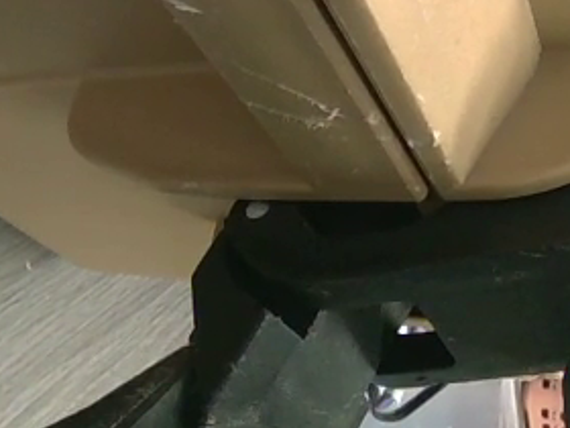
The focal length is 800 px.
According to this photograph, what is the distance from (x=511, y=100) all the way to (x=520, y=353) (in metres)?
0.044

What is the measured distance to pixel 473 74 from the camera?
0.108 metres

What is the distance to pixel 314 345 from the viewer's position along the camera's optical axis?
12.9cm

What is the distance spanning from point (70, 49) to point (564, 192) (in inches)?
3.72

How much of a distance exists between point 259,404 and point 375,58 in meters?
0.058

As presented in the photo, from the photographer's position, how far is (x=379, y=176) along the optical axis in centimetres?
11.4

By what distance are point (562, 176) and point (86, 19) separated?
85 mm

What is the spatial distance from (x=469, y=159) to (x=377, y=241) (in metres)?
0.018

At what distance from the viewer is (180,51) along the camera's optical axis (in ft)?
0.471

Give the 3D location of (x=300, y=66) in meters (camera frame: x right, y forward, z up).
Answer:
(0.002, 0.098, 0.018)

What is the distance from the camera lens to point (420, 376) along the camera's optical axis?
151 mm

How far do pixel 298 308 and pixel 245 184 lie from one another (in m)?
0.022

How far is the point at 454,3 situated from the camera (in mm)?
99

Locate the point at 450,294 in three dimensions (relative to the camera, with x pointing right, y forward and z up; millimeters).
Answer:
(25, 116, -12)

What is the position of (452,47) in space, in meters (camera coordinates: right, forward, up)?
(0.021, 0.101, 0.021)

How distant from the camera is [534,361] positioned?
0.443 ft

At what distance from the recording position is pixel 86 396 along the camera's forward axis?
0.303 metres

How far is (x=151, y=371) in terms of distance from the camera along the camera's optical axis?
0.126 meters
